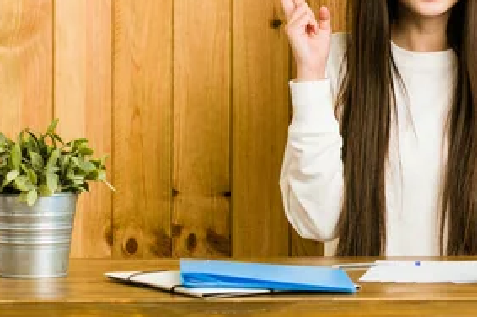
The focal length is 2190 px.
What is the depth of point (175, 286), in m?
2.29
